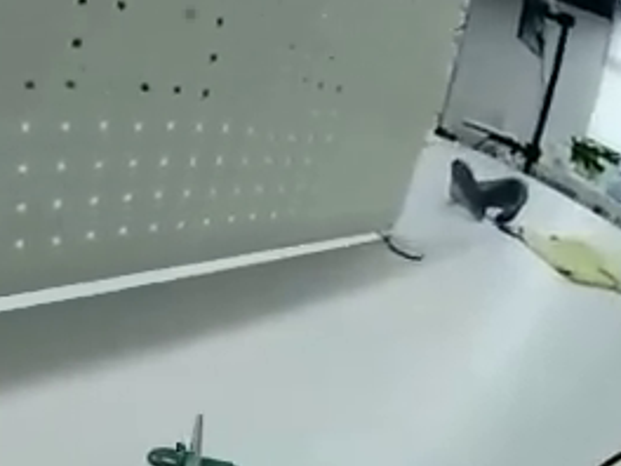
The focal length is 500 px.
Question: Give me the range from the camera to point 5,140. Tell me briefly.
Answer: That's 0.242m.

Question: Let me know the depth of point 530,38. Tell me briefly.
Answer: Roughly 1.895m from the viewpoint.

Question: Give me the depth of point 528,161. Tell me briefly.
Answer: It's about 2.089m away.

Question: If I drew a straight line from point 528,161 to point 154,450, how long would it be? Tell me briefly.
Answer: Around 2.203m.

